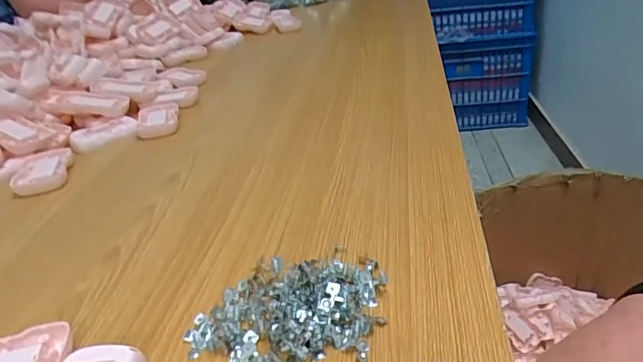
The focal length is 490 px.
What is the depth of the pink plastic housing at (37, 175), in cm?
59.7
